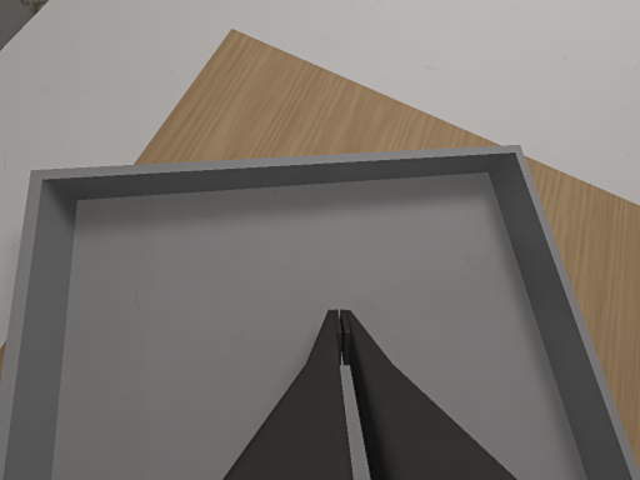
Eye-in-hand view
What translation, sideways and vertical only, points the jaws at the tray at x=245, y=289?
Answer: Left: 1.8 in, up: 0.6 in
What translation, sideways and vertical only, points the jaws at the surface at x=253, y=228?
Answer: Left: 1.7 in, up: 1.7 in
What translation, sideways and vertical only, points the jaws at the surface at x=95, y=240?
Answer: Left: 4.6 in, up: 1.5 in
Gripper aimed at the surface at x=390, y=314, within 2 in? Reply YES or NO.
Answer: YES
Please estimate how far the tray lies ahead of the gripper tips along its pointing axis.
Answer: ~0.3 in
